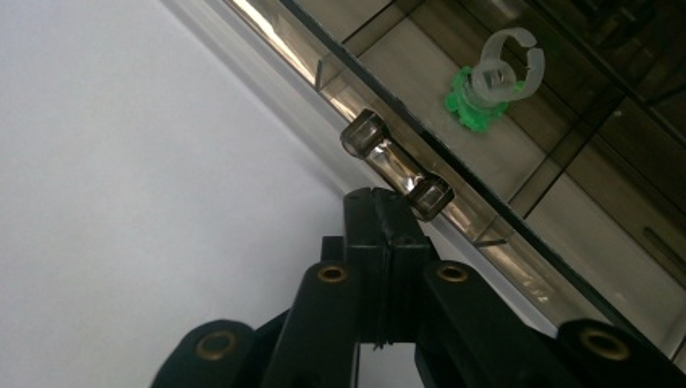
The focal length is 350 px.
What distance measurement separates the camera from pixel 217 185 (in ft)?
0.359

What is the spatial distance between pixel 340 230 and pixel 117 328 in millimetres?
69

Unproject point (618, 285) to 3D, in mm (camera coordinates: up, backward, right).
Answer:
(-31, -119, 95)

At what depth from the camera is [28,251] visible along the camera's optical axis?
99mm

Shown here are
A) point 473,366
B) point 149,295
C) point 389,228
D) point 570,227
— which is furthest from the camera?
point 570,227

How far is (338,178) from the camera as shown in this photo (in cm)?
10.6

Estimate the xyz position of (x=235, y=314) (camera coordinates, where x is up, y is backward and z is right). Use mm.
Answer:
(-35, -103, -31)

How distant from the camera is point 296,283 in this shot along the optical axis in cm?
10.7

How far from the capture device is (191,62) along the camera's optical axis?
116 millimetres

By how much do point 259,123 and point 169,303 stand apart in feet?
0.200

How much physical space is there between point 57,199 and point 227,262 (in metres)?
0.053

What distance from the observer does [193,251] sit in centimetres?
10.5

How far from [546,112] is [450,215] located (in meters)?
0.062

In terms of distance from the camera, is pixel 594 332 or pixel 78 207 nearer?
pixel 594 332

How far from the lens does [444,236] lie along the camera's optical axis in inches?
3.87

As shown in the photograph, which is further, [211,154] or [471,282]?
[211,154]

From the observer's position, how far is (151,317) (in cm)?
10.0

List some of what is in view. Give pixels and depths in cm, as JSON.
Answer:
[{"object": "drawer handle", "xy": [395, 165], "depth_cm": 9.5}]
